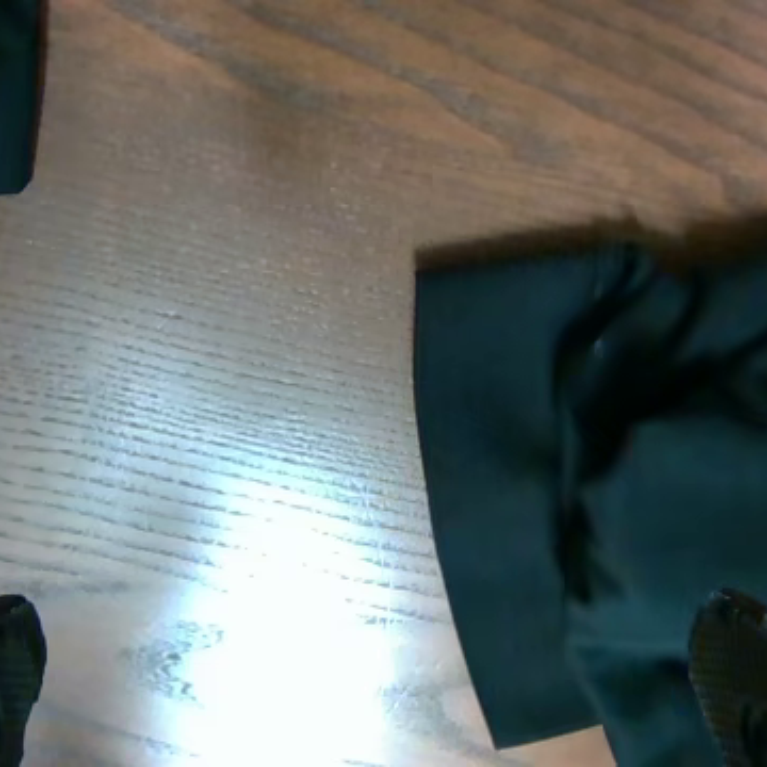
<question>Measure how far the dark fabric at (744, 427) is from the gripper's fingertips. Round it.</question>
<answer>0.18 m</answer>
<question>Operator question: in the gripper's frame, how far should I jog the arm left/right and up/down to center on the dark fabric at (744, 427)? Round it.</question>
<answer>0.12 m to the right, then 0.04 m down</answer>
